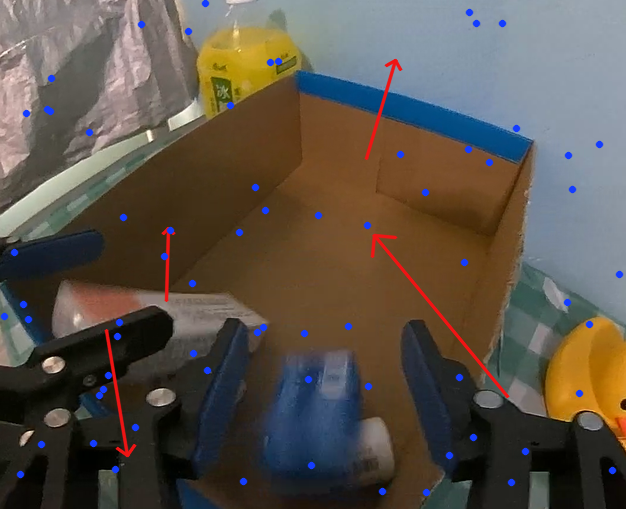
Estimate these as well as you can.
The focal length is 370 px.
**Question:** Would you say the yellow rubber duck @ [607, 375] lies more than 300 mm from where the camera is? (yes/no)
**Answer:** No

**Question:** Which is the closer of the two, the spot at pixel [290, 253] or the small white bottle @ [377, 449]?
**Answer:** small white bottle @ [377, 449]

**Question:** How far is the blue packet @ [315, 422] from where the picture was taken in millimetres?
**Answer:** 163

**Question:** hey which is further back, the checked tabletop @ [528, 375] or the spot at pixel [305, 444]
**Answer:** checked tabletop @ [528, 375]

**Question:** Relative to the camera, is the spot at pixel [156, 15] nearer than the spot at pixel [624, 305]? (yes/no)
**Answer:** No

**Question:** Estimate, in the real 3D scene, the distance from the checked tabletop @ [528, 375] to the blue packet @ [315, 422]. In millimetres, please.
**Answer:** 173

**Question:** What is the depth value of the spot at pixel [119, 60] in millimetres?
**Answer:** 435

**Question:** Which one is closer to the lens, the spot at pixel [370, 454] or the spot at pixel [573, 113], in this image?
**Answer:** spot at pixel [370, 454]

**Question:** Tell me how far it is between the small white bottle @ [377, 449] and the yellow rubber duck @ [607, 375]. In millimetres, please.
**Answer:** 146

